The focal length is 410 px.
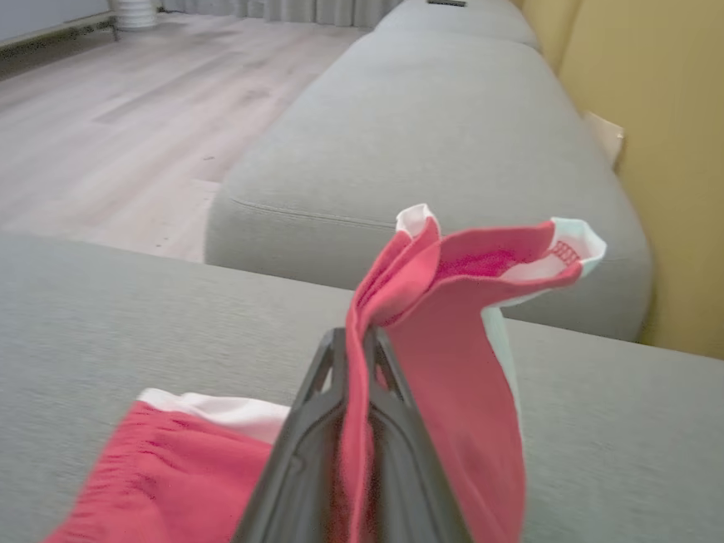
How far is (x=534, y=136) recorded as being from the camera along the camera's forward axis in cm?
65.4

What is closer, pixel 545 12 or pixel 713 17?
pixel 713 17

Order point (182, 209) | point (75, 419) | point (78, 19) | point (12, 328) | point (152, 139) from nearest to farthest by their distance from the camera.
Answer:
point (75, 419)
point (12, 328)
point (182, 209)
point (152, 139)
point (78, 19)

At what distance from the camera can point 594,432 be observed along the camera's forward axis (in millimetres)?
232

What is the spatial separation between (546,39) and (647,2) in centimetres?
74.6

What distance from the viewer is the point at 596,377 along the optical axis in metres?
0.270

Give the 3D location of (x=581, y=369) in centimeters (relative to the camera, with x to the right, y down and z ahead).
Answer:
(14.9, 6.7, 27.7)

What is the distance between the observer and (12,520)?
0.167 metres

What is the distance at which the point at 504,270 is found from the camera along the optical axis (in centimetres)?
14.3

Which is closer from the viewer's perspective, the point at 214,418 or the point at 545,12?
the point at 214,418

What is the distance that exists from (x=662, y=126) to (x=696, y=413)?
0.493 m

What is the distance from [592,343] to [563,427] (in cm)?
10.6

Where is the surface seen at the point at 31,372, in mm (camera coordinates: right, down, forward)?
(-200, 61, 232)

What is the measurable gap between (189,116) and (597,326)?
166.1 centimetres

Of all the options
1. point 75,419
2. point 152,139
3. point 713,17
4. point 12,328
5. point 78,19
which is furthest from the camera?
point 78,19

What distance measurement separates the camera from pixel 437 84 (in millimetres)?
800

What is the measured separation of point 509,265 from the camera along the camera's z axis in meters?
0.144

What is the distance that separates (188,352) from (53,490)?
0.326ft

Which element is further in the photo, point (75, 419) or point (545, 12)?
point (545, 12)

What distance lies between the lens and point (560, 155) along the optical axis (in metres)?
0.617

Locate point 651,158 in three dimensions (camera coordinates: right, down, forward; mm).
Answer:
(414, -161, 603)

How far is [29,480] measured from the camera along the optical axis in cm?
18.2

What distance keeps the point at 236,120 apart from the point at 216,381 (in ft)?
5.259
